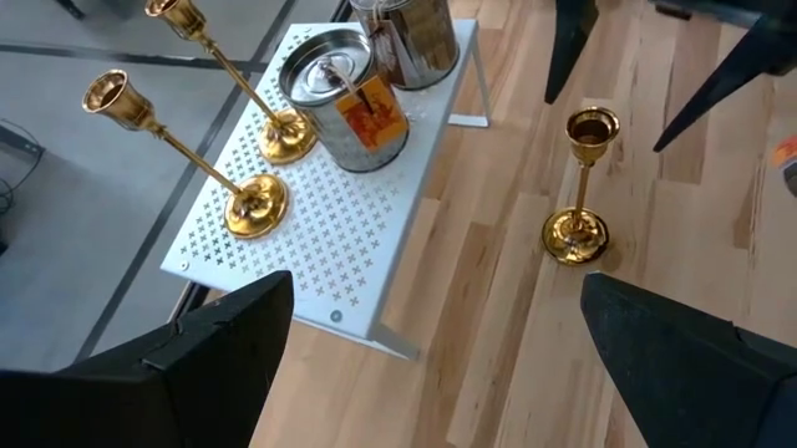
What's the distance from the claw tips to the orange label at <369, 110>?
20.4 cm.

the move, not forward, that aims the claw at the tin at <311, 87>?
Slide 7.6 cm left and 5.1 cm up.

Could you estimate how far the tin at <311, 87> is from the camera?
Around 29.5 cm.

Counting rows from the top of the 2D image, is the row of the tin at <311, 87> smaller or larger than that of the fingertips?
The row number is smaller for the tin at <311, 87>.

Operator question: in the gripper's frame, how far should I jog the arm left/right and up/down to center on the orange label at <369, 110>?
Move 3.3 cm left and 3.6 cm up.

